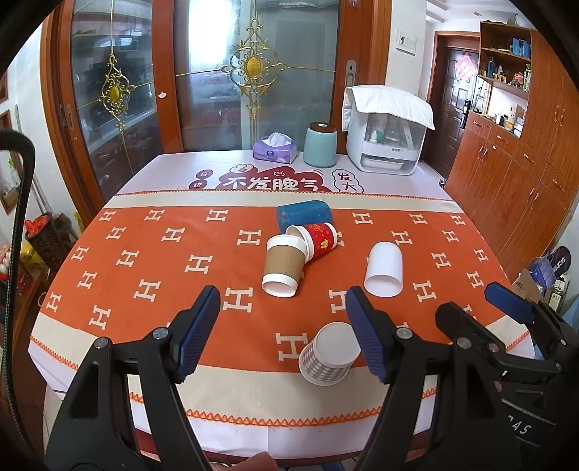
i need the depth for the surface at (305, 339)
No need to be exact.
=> About 12 in
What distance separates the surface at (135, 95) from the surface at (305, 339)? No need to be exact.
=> About 43 in
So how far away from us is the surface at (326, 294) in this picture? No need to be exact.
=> About 14 in
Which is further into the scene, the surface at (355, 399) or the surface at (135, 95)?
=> The surface at (135, 95)
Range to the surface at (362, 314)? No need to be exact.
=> About 4 in
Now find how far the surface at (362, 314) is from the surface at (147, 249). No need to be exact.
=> About 18 in
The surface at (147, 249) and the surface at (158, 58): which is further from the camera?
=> The surface at (158, 58)
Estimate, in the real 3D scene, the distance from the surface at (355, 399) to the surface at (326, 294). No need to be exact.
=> About 7 in
